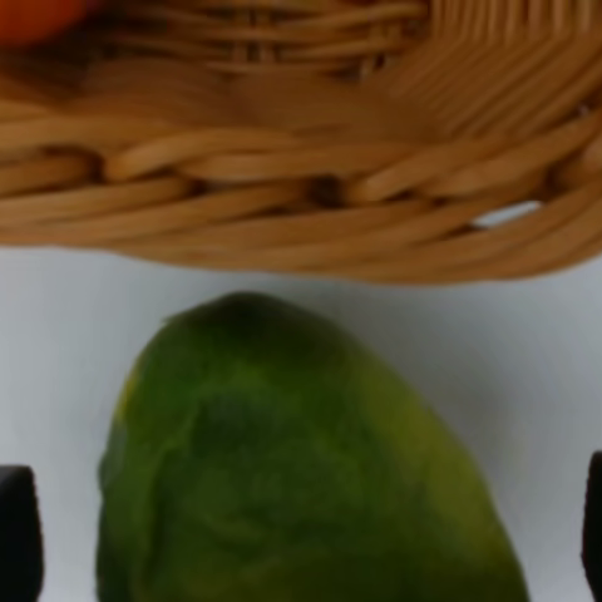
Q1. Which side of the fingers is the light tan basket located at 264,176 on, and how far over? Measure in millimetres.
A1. Left by 7 millimeters.

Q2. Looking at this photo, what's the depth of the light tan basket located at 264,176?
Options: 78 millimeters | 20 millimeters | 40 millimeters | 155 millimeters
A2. 78 millimeters

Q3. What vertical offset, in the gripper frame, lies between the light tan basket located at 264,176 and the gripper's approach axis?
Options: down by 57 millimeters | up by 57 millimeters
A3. up by 57 millimeters

